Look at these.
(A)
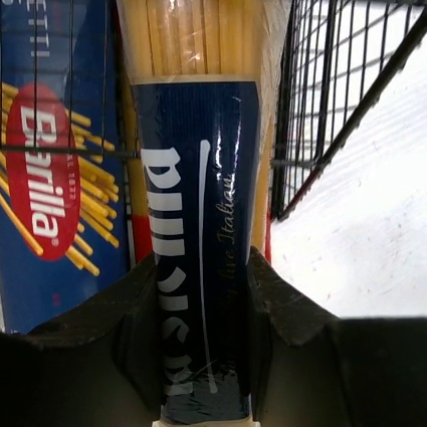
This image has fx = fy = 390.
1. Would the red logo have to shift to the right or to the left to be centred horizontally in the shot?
right
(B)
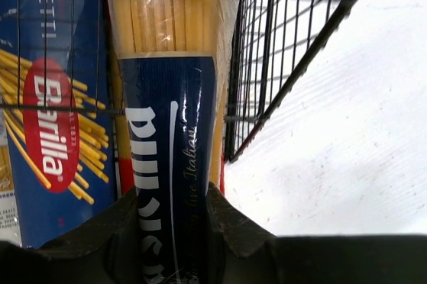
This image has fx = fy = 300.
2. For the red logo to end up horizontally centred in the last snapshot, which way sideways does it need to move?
right
